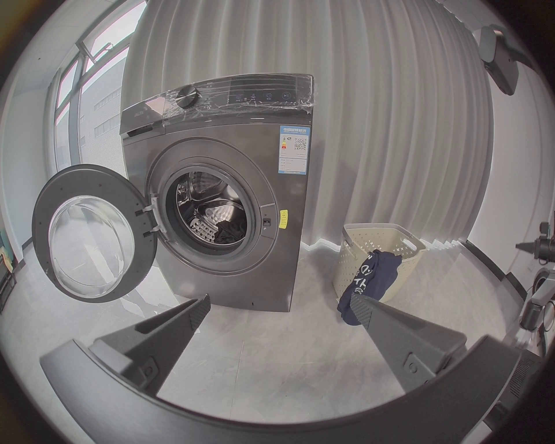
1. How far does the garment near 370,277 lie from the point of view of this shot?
45.4 centimetres.
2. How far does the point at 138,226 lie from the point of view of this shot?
37.0 centimetres.
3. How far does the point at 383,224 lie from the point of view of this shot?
69.0 centimetres.
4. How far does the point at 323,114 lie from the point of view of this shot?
70.3 centimetres.
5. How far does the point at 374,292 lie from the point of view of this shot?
43.6 centimetres.
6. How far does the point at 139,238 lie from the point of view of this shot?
37.8 centimetres.
